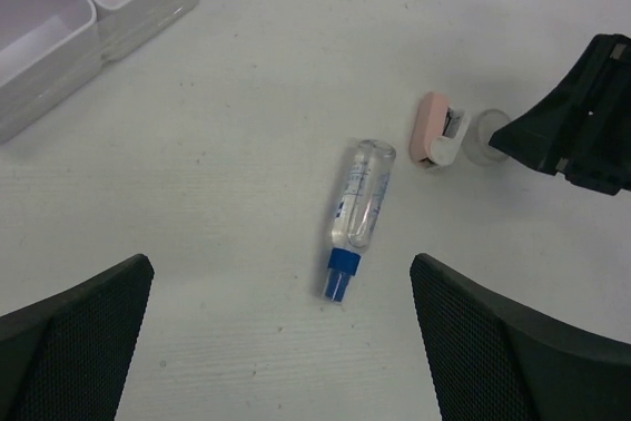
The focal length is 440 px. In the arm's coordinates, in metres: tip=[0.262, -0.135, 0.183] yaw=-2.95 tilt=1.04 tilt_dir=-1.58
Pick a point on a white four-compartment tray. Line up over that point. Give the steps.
White four-compartment tray: pixel (37, 12)
Going straight down, the gripper lands at: (204, 283)
Error right in the picture ≈ -0.116 m
Error up in the picture ≈ 0.167 m
Picture right, in the arm's axes = (cos(yaw), sin(yaw)) = (cos(-2.95), sin(-2.95)) = (-0.982, -0.190)
Picture up, in the arm's axes = (-sin(yaw), cos(yaw)) = (0.190, -0.982)
Move = error right × picture right + error up × picture up = -0.116 × (-0.982, -0.190) + 0.167 × (0.190, -0.982) = (0.146, -0.142) m
Target = tip + move = (0.262, -0.135) + (0.146, -0.142) = (0.408, -0.277) m
Distance to move = √(0.146² + (-0.142)²) = 0.204 m
Lined up to begin with (within 0.02 m)? 0.204 ≥ 0.02, so no
